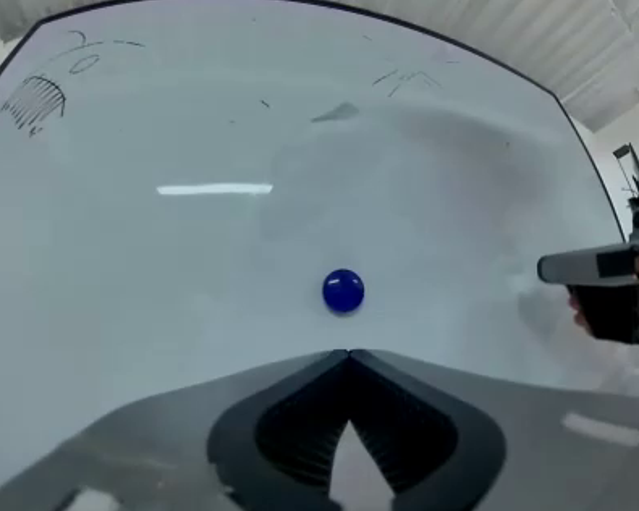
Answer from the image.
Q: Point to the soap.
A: can't see any soap
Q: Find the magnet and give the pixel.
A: (343,290)
